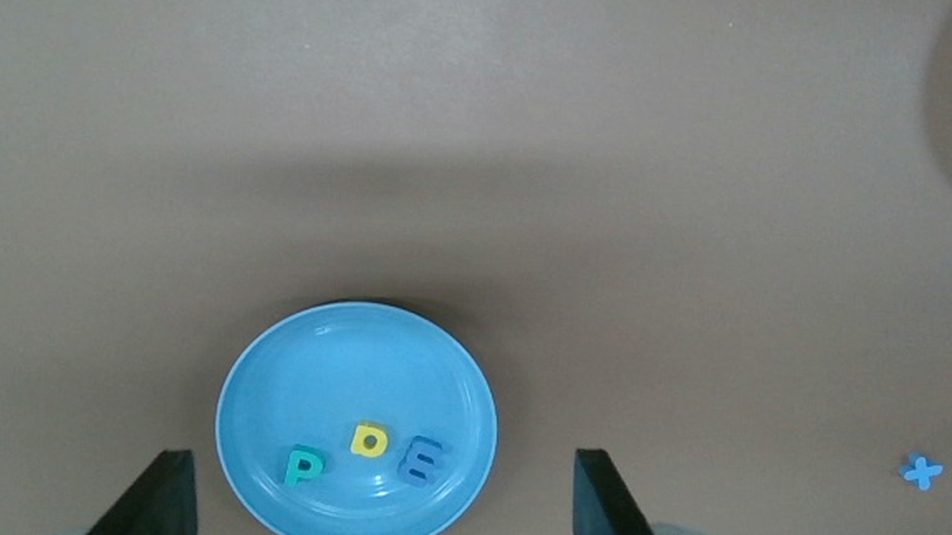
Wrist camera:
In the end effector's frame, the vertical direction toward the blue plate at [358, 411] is down.
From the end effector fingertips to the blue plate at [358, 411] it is 317 mm.
